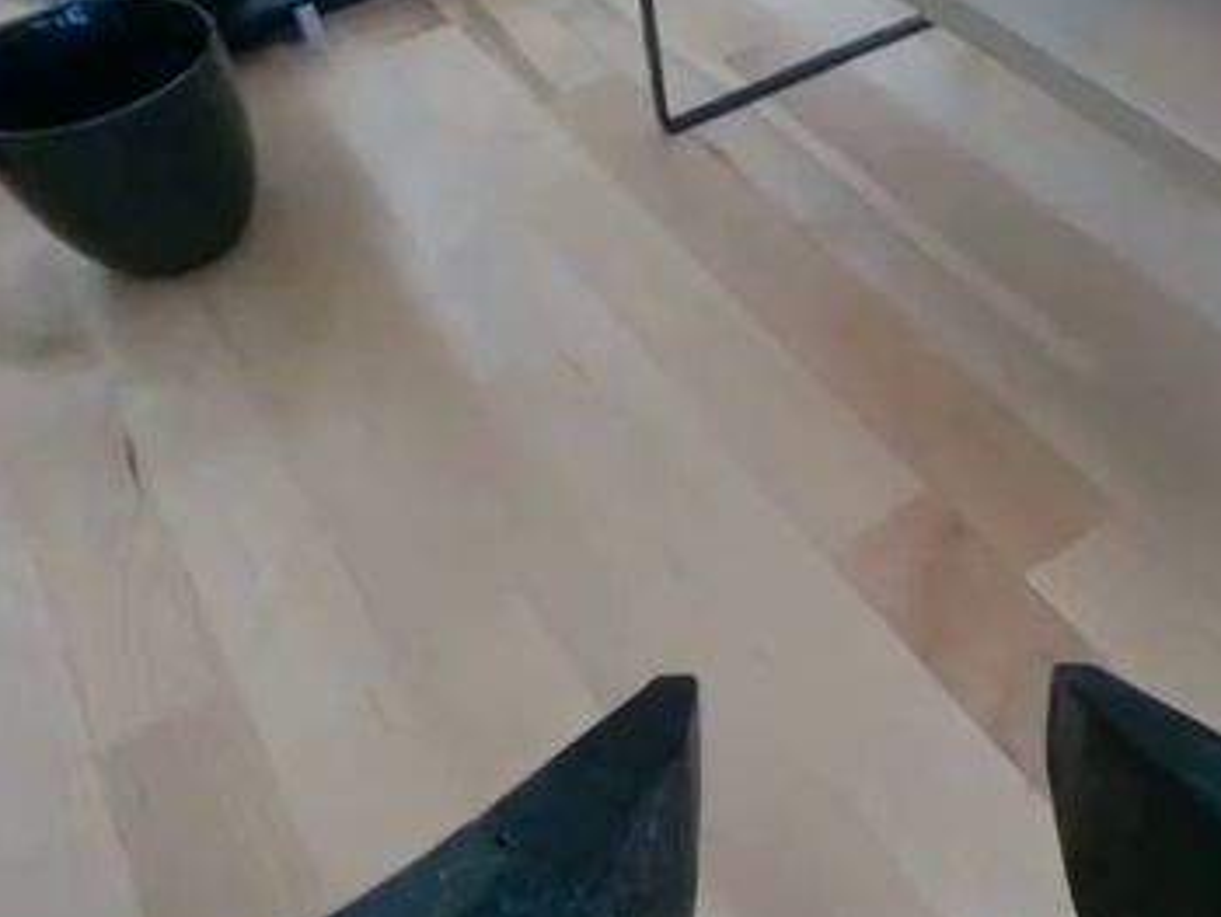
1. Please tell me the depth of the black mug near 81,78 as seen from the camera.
49.4 centimeters
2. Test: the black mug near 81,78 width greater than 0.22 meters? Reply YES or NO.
NO
